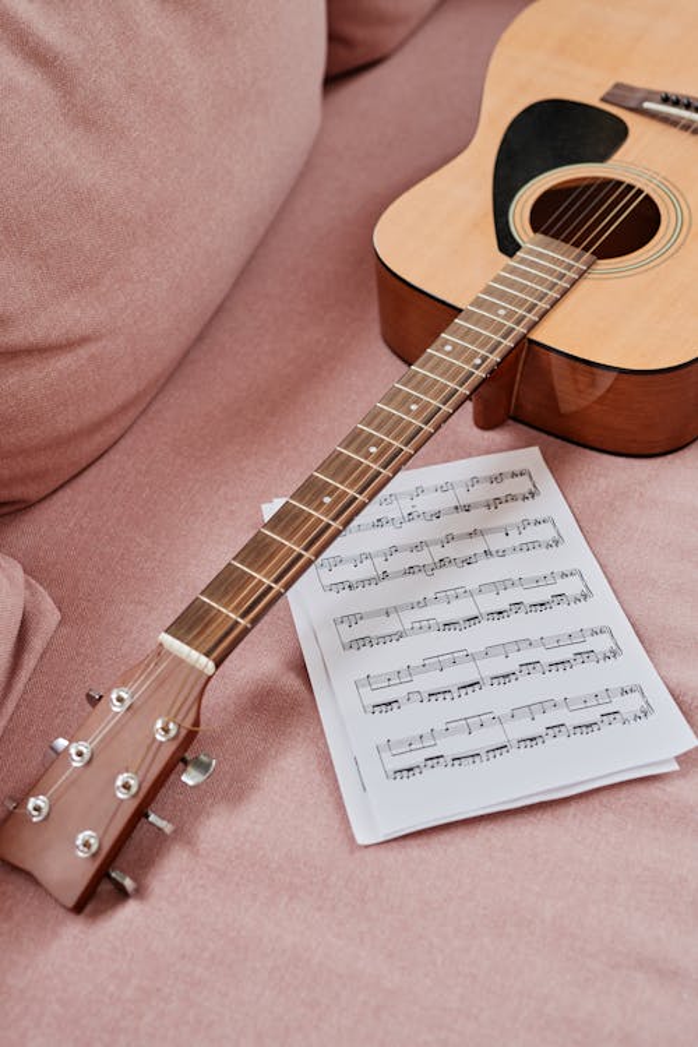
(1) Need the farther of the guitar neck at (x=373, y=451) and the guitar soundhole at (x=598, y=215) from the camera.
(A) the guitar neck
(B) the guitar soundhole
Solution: B
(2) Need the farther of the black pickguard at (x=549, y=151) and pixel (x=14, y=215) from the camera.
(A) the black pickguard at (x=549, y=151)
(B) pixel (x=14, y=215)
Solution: A
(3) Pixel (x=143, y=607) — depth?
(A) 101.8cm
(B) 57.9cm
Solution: A
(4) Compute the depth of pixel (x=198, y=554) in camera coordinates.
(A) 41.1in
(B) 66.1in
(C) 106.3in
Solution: A
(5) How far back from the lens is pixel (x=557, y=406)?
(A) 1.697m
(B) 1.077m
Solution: B
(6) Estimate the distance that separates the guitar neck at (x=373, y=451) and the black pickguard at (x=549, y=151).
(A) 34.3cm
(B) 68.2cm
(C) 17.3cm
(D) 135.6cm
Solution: A
